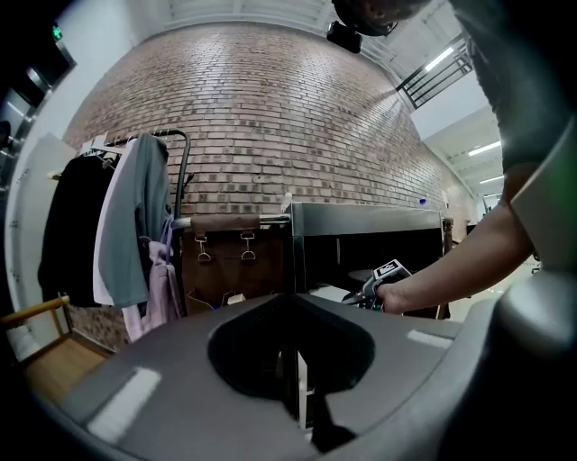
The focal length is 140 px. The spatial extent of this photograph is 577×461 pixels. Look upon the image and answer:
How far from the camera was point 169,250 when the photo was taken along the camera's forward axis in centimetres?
38.6

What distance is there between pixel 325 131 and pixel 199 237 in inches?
44.69

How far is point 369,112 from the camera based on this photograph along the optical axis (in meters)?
1.15

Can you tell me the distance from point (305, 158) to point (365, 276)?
79.7 cm

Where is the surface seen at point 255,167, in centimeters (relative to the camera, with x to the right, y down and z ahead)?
(-19.8, -36.9, 76.0)

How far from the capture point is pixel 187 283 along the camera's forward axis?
289mm

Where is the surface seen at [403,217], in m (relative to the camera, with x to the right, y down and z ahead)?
(0.383, -0.038, 0.376)

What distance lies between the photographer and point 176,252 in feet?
1.35

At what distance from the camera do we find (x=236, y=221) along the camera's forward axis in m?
0.28

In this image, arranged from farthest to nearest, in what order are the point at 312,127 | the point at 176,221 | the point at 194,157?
the point at 312,127 > the point at 194,157 > the point at 176,221

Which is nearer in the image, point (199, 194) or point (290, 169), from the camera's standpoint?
point (199, 194)

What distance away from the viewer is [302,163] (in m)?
0.84

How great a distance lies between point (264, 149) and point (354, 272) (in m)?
0.89

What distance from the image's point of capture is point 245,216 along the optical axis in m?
0.29

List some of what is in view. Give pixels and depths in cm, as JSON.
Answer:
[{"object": "cart", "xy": [365, 220], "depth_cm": 33.8}]

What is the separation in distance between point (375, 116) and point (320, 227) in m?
1.85

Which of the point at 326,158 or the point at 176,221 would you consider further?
the point at 326,158

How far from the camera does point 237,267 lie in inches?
11.74
